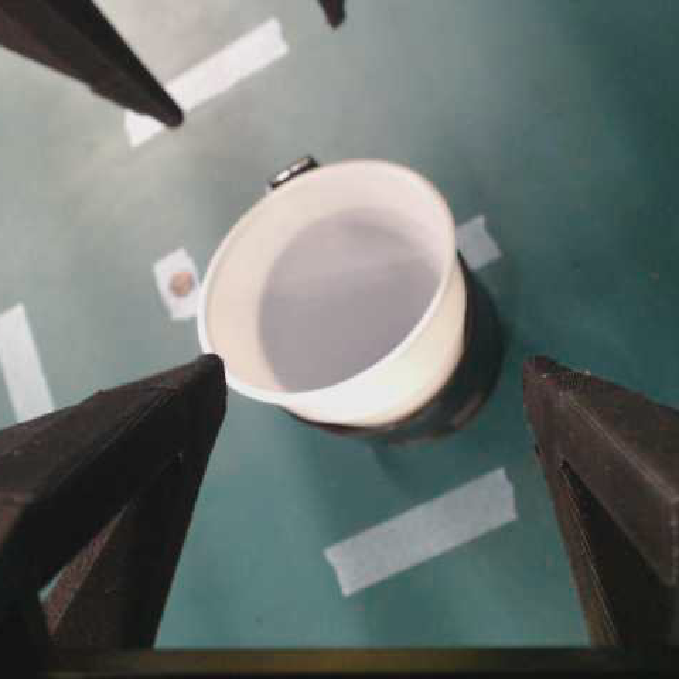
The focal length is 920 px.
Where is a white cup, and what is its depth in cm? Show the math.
Position in the image: (333, 303)
Opposite edges: (201, 293), (466, 293)
Apparent size = 466 − 201 = 265 px
Physical size ≈ 7.9 cm
Depth = focal length × physical size / apparent size = 920 × 7.9 / 265 = 27.4 cm
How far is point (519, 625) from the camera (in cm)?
31.2
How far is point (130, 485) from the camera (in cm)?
11.4
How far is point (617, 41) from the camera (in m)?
0.344
